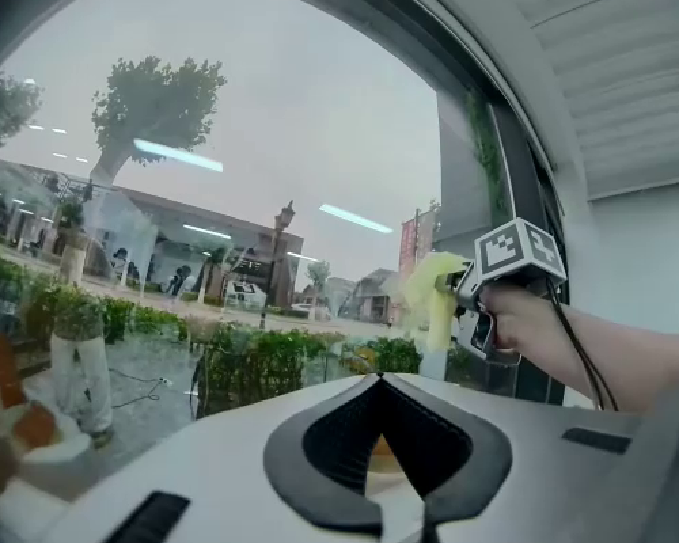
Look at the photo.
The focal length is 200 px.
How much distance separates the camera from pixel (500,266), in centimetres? Around 18.0 centimetres.
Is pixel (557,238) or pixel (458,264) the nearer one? Pixel (458,264).
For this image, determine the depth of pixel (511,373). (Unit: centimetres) Around 53.0 centimetres.
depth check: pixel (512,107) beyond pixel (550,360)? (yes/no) Yes.
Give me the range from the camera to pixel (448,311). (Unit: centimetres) Around 29.7 centimetres.
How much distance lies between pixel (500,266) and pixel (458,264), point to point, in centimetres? Around 11.8 centimetres.
